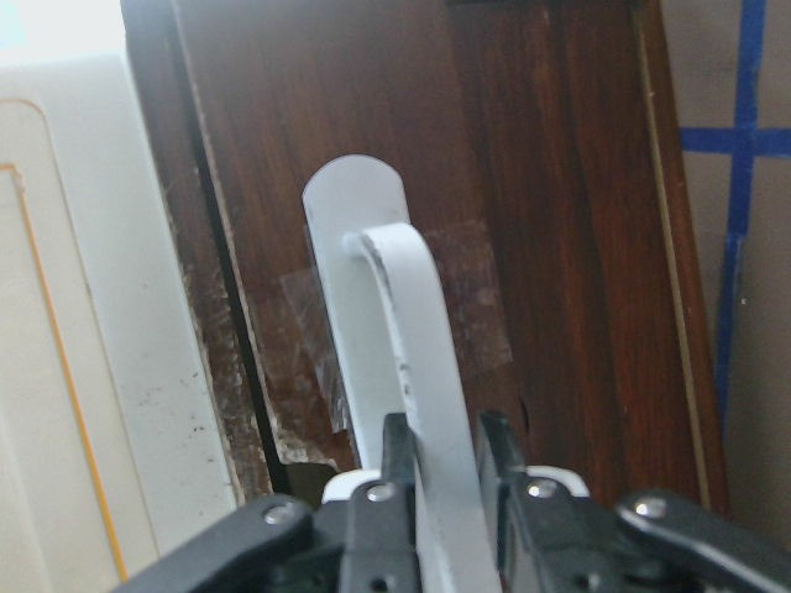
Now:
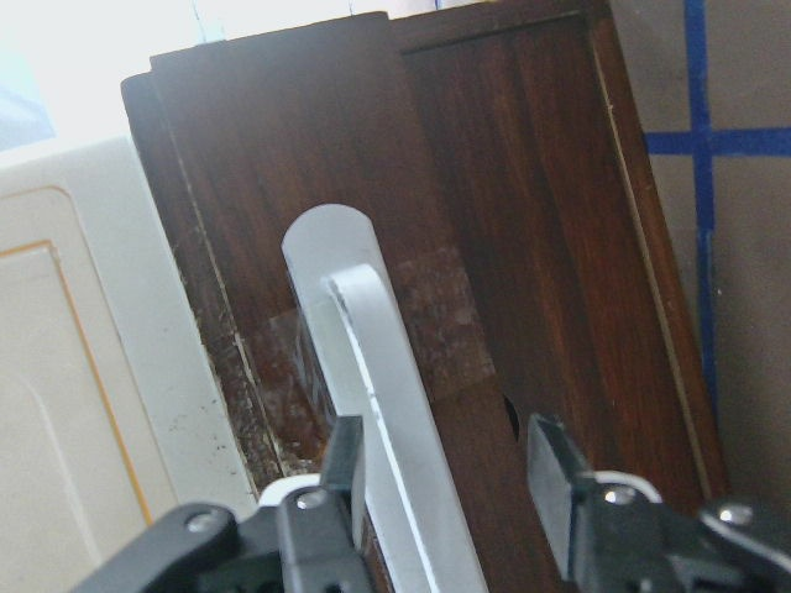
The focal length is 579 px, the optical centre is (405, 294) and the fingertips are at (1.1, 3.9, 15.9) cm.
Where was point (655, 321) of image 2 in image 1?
[674, 327]
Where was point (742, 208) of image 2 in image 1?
[782, 214]
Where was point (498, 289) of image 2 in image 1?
[521, 275]
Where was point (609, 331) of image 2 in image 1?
[628, 333]
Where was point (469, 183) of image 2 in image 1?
[502, 155]
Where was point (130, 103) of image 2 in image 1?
[129, 13]
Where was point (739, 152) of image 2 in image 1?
[787, 154]
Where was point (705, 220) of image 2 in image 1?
[737, 224]
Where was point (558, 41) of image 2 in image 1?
[604, 16]
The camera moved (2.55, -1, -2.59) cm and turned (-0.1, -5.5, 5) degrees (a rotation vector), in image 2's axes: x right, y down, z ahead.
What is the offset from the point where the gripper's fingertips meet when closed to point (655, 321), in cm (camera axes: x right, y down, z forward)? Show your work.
Match in image 1: (674, 327)
Lens distortion: small
With the camera's turn undone = (674, 327) rotated by (0.1, 5.5, -5) degrees = (747, 300)
Parallax in x = 747 − 655 = 92 px
Pixels from centre = 747 − 405 = 342 px
Depth = (focal length × move right − pixels from centre × move ahead) ÷ parallax = (579 × 2.55 − 342 × (-2.59)) ÷ 92 = (1476.45 − (-885.78)) ÷ 92 = 2362.23 ÷ 92 = 25.7 cm
Right of the camera = (x − centre x) × depth ÷ focal length = (655 − 405) × 25.7 ÷ 579 = 11.1 cm
Down from the camera = (y − centre y) × depth ÷ focal length = (321 − 294) × 25.7 ÷ 579 = 1.2 cm
From the fingertips = (right, down, depth) − fingertips = (11.1, 1.2, 25.7) − (1.1, 3.9, 15.9) = (10.0, -2.7, 9.8) cm
Between the fingers? no
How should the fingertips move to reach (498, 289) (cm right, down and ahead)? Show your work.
Match in image 1: (521, 275)
Lens distortion: small
With the camera's turn undone = (521, 275) rotated by (0.1, 5.5, -5) degrees = (578, 261)
Parallax in x = 578 − 498 = 80 px
Pixels from centre = 578 − 405 = 173 px
Depth = (focal length × move right − pixels from centre × move ahead) ÷ parallax = (579 × 2.55 − 173 × (-2.59)) ÷ 80 = (1476.45 − (-448.07)) ÷ 80 = 1924.52 ÷ 80 = 24.1 cm
Right of the camera = (x − centre x) × depth ÷ focal length = (498 − 405) × 24.1 ÷ 579 = 3.9 cm
Down from the camera = (y − centre y) × depth ÷ focal length = (289 − 294) × 24.1 ÷ 579 = -0.2 cm
From the fingertips = (right, down, depth) − fingertips = (3.9, -0.2, 24.1) − (1.1, 3.9, 15.9) = (2.8, -4.1, 8.2) cm
Between the fingers? no
